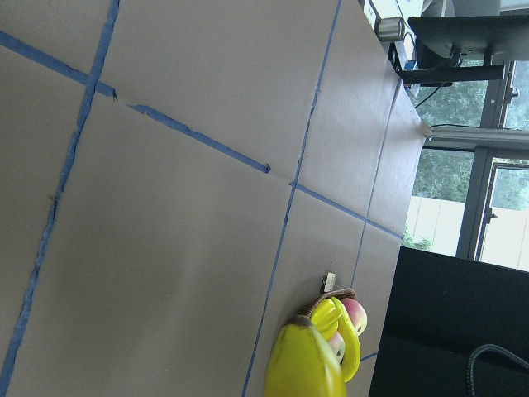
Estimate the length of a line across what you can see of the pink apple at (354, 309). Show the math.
True size: about 7.5 cm
Edge pixels: (349, 297), (364, 329)
Apparent size = sqrt((364 - 349)^2 + (329 - 297)^2) = 35 px
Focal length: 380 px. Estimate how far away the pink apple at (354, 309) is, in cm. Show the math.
Distance = focal length * true size / apparent size = 380 * 7.5 / 35 = 81.4 cm
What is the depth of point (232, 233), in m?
0.553
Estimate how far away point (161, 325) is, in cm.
46.5
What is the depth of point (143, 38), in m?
0.385
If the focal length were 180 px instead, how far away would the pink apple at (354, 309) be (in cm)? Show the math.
Distance = focal length * true size / apparent size = 180 * 7.5 / 35 = 38.6 cm
